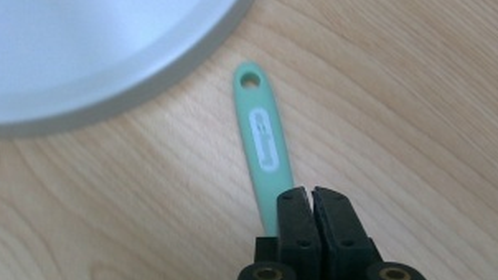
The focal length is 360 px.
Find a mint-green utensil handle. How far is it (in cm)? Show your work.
Location: (256, 104)
Edges: (244, 152), (285, 143)
Apparent size = sqrt((285 - 244)**2 + (152 - 143)**2) = 42 px
Real size ~ 1.5 cm
Distance from the camera = focal length * real size / apparent size = 360 * 1.5 / 42 = 12.9 cm
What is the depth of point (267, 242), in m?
0.092
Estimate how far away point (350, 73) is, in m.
0.144
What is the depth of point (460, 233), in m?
0.132
